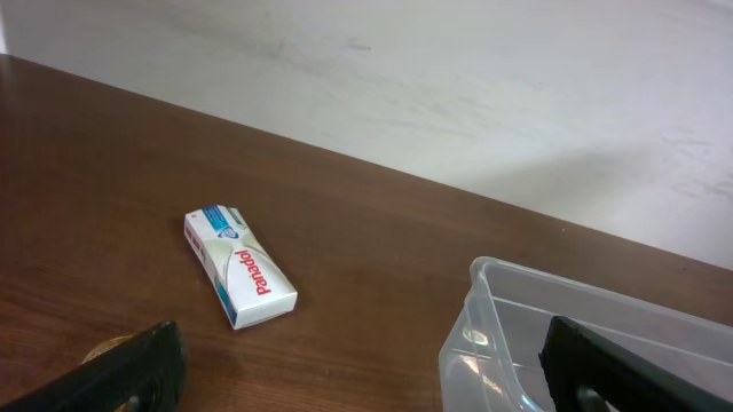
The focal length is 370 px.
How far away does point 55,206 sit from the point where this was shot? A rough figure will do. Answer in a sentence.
The camera is 33 cm from point 55,206.
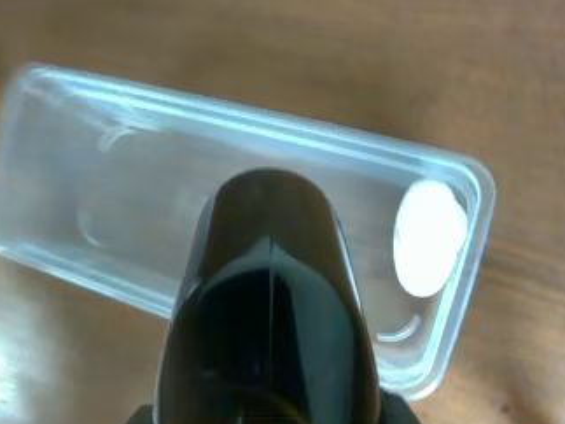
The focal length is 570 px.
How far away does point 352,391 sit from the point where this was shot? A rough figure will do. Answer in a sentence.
The camera is 8 cm from point 352,391.
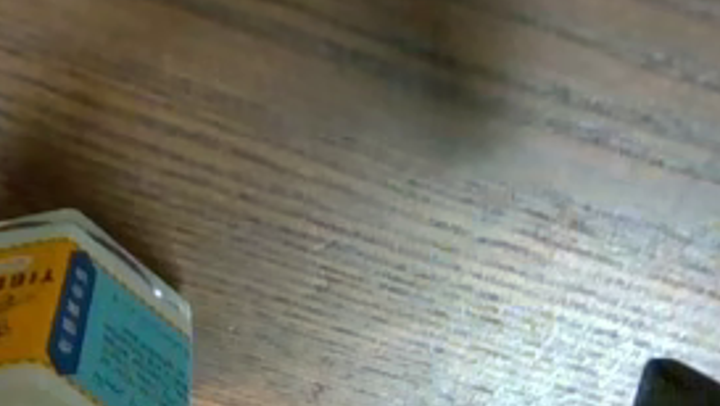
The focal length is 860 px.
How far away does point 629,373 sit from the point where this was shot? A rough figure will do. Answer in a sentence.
The camera is 14 cm from point 629,373.
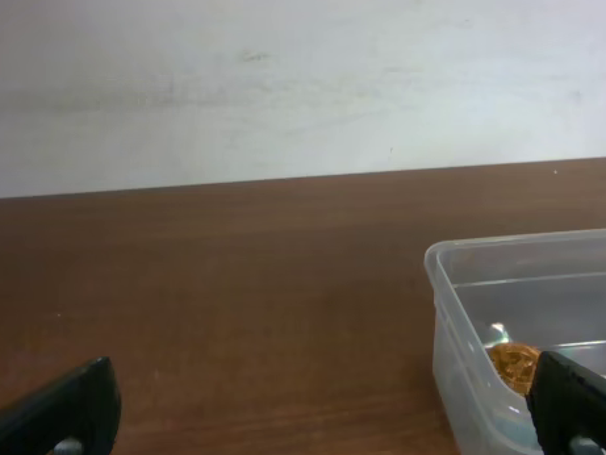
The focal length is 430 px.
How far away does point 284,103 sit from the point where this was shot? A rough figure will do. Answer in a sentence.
The camera is 57 cm from point 284,103.
